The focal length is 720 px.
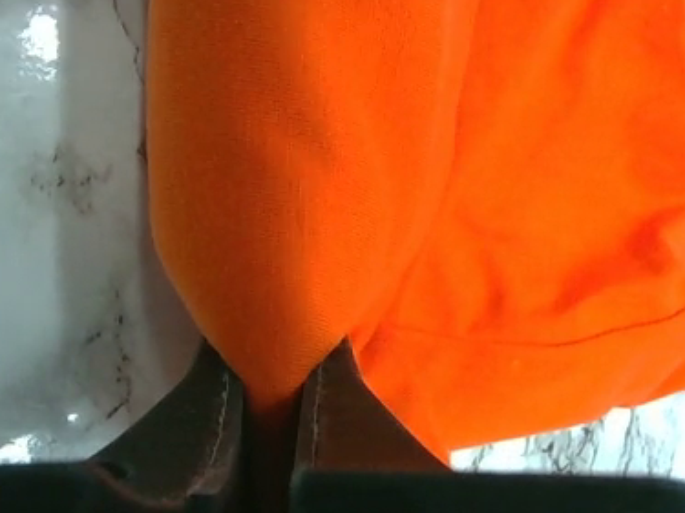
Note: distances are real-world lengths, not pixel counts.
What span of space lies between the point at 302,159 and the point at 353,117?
0.011 metres

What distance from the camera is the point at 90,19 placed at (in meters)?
0.145

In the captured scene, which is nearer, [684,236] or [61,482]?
[61,482]

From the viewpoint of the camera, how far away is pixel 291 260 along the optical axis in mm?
106

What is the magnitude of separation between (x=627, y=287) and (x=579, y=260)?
19 millimetres

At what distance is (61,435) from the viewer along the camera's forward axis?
0.516 ft

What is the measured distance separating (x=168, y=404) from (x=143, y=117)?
7.9 cm

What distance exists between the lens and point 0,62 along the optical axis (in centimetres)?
13.8

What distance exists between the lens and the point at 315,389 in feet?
0.340

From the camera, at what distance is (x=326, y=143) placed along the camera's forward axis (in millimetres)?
107

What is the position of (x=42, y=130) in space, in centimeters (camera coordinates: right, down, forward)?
(-6.2, -2.6, 14.4)

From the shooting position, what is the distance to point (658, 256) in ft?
0.733

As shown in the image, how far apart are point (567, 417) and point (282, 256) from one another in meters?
0.147

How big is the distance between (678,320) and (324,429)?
180mm

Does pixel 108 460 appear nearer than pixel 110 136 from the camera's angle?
Yes

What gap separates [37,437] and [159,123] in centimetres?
8.2

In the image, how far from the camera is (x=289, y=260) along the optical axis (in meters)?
0.106

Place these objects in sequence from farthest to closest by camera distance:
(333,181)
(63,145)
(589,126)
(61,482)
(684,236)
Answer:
1. (684,236)
2. (589,126)
3. (63,145)
4. (333,181)
5. (61,482)

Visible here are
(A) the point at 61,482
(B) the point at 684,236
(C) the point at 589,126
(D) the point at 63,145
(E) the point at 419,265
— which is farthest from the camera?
(B) the point at 684,236

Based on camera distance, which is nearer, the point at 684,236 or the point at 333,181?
the point at 333,181

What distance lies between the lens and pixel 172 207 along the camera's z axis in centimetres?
11.2

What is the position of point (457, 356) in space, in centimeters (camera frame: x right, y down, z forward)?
(3.1, 2.7, 19.6)

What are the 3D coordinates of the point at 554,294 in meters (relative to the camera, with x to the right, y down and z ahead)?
(0.061, 0.011, 0.210)
